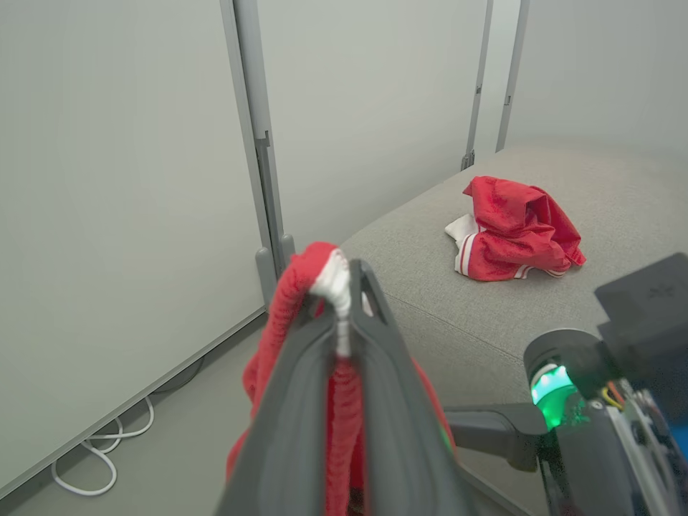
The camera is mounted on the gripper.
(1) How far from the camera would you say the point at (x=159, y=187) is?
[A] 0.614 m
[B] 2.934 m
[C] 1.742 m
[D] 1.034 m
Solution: [A]
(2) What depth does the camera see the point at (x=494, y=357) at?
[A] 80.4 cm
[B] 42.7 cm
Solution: [B]
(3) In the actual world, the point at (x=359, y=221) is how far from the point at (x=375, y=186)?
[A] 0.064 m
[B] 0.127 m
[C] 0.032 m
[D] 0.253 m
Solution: [B]
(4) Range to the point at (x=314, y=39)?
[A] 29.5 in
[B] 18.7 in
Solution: [A]
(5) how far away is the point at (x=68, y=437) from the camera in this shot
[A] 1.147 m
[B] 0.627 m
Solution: [B]
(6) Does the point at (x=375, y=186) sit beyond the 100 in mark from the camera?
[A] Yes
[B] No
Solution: [B]
